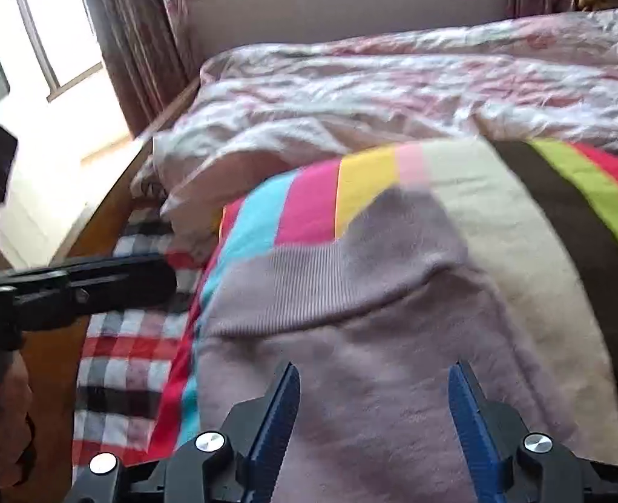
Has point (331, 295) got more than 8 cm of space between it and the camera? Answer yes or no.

yes

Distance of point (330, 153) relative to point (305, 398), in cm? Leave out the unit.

41.7

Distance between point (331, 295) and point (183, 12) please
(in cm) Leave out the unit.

187.5

